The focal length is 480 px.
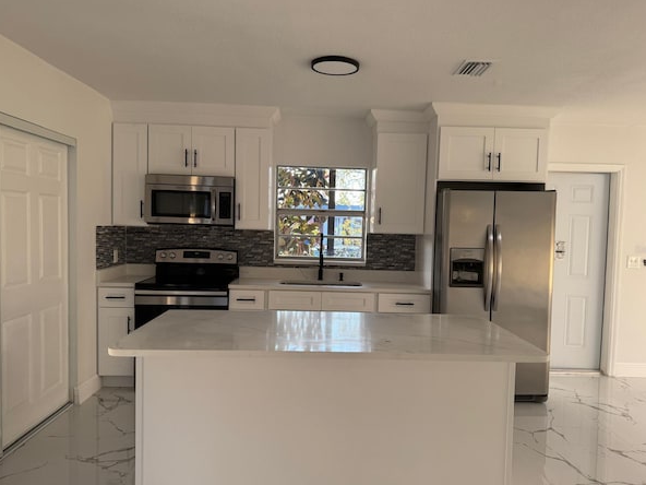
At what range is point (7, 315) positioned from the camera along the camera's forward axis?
280 cm

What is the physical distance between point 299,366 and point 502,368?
89cm

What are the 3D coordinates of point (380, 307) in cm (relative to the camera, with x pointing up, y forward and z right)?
(-54, 399, 48)

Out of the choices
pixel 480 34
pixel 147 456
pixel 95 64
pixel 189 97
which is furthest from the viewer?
pixel 189 97

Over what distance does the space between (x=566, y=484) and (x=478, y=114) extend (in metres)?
2.68

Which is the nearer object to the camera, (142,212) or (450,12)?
(450,12)

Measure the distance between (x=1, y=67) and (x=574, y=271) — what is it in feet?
15.3

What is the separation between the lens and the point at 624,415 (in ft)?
11.8

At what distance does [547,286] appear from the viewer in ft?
12.3

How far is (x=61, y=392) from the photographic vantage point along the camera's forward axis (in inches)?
136

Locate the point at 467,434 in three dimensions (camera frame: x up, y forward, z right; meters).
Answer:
(-0.85, 2.11, 0.64)

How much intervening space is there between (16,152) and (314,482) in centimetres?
249

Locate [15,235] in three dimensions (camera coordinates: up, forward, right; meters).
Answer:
(0.04, 2.87, -1.82)

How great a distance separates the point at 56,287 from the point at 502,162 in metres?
3.49

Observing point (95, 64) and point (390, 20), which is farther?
point (95, 64)

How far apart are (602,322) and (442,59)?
3.14 m

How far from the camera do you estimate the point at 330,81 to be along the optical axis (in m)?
3.32

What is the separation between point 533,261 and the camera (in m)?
3.72

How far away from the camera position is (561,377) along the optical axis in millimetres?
4451

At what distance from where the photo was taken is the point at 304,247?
4681 millimetres

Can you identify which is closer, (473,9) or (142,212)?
(473,9)

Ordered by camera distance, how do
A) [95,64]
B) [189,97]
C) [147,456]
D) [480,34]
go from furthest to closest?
[189,97] > [95,64] > [480,34] > [147,456]

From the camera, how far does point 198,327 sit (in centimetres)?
225
